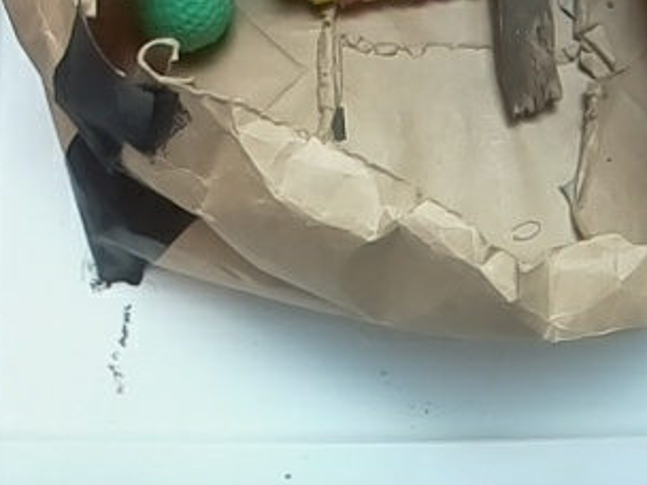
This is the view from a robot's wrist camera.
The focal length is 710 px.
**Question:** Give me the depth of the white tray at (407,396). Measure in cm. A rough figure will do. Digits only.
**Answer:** 28

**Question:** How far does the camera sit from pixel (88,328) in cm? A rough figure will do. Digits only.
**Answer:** 28

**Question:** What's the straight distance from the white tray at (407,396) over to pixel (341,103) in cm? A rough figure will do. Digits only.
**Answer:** 12

